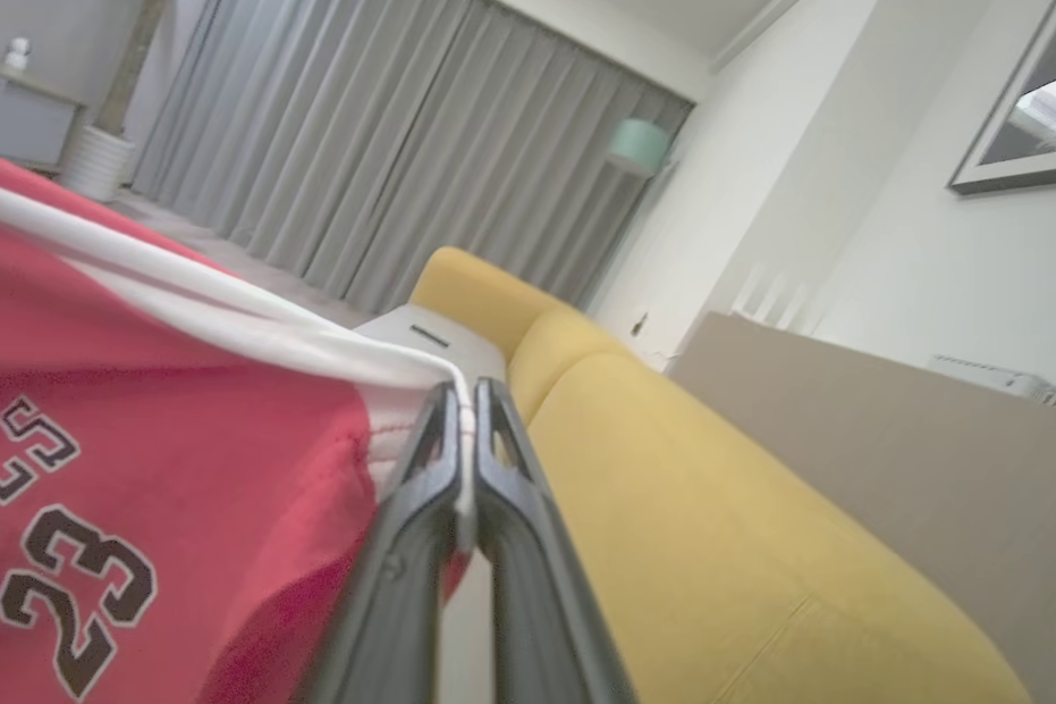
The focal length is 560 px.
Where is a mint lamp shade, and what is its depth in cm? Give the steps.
Pixel: (640, 141)
Edges: (611, 138), (665, 156)
Size in the image = sqrt((665 - 611)**2 + (156 - 138)**2) = 57 px
Physical size ~ 29.1 cm
Depth = focal length * physical size / size in the image = 560 * 29.1 / 57 = 285.9 cm
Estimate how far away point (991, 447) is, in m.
0.612
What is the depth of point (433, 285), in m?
2.776
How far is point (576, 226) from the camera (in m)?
3.520
